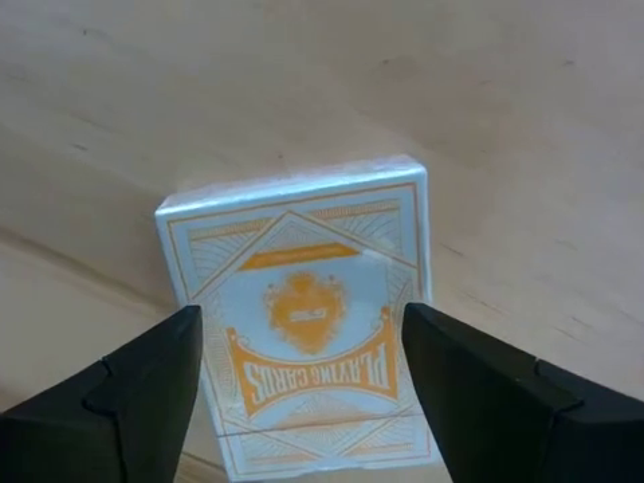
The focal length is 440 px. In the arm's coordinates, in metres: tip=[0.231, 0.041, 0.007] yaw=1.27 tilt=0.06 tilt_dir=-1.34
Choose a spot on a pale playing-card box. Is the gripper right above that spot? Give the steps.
Pale playing-card box: pixel (297, 324)
Where the gripper would land: (306, 311)
Error right in the picture ≈ -0.002 m
Error up in the picture ≈ -0.004 m
Picture right, in the arm's axes = (cos(yaw), sin(yaw)) = (cos(1.27), sin(1.27)) = (0.296, 0.955)
Picture up, in the arm's axes = (-sin(yaw), cos(yaw)) = (-0.955, 0.296)
Move = error right · picture right + error up · picture up = -0.002 · (0.296, 0.955) + (-0.004) · (-0.955, 0.296) = (0.003, -0.003) m
New position = tip + move = (0.231, 0.041) + (0.003, -0.003) = (0.234, 0.038) m
Distance to move = √(0.003² + (-0.003)²) = 0.004 m
Lined up (within 0.02 m)? 0.004 < 0.02, so yes
